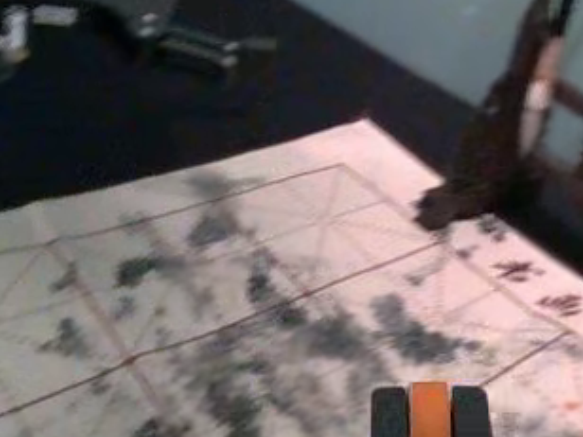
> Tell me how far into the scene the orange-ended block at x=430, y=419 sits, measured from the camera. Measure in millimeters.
Roughly 152 millimeters from the viewpoint.
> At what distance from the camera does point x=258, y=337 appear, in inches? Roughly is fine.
It's roughly 15 inches from the lens.
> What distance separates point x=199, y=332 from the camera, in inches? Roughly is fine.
Approximately 15 inches.
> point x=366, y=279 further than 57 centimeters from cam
no
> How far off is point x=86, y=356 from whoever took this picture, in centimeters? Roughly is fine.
It's about 36 centimeters away.
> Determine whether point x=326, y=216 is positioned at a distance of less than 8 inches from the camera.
no
